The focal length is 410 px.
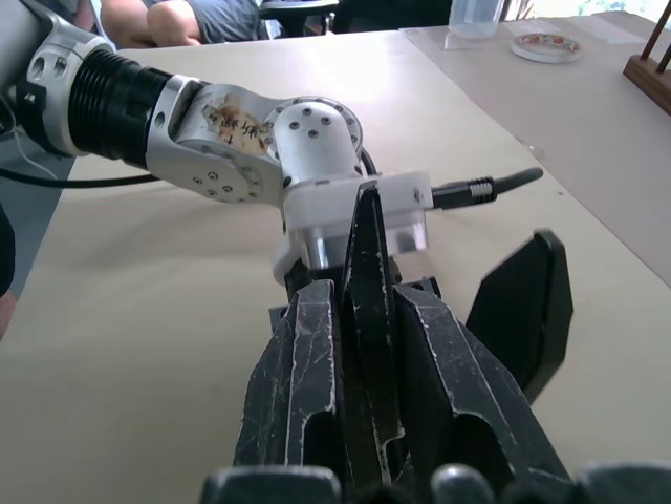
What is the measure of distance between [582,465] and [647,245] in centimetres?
18.2

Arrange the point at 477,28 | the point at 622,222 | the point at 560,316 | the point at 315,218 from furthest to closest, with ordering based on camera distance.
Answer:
the point at 477,28
the point at 622,222
the point at 315,218
the point at 560,316

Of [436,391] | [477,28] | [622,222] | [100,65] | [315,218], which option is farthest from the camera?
[477,28]

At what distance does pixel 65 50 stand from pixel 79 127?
0.038 m

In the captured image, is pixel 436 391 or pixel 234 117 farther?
pixel 234 117

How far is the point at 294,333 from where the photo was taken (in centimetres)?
7.2

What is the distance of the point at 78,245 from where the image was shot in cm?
27.7

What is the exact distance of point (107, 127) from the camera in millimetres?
222

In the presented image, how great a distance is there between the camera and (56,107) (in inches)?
8.33

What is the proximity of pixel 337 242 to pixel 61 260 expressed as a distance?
0.205 m

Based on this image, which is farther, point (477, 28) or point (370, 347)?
point (477, 28)

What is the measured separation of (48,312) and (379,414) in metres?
0.233

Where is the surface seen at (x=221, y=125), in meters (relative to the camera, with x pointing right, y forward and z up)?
(-0.063, 0.225, 0.067)

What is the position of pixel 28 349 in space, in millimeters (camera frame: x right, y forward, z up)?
(-163, 216, -54)

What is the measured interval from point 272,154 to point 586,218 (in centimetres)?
23.5

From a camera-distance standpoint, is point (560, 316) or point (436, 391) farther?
point (560, 316)

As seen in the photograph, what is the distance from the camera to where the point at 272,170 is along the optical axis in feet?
0.750

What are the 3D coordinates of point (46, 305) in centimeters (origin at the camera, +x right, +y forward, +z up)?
(-16.9, 23.8, -3.4)

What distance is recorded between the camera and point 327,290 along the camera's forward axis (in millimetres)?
84

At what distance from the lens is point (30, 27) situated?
0.209 m

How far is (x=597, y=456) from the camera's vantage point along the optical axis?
179 mm

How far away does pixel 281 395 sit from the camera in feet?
0.197

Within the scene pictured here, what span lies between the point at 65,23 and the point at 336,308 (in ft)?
0.779
